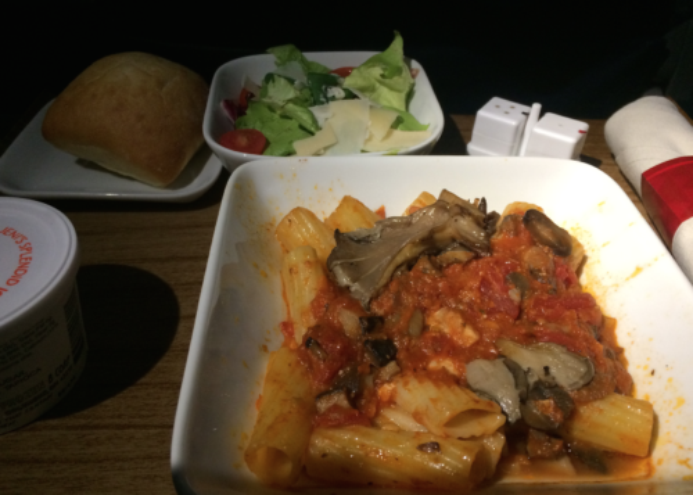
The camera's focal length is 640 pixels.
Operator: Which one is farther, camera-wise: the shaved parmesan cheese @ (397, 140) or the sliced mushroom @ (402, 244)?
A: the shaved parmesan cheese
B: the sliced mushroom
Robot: A
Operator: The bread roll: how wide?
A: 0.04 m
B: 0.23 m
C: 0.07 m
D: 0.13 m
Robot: C
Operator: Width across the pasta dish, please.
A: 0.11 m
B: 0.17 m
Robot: A
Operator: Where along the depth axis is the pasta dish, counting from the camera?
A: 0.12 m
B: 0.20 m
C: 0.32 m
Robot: B
